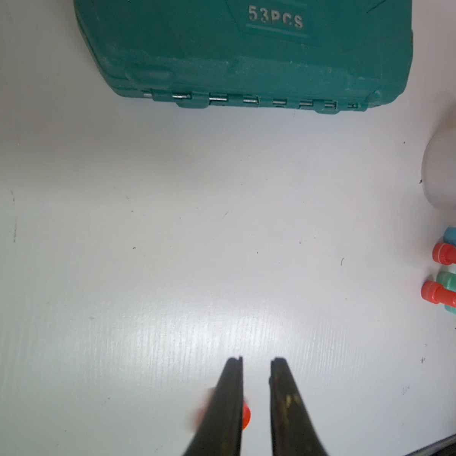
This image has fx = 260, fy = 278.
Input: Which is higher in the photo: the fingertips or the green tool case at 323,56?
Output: The green tool case at 323,56
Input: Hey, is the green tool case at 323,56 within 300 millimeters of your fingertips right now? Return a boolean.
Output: True
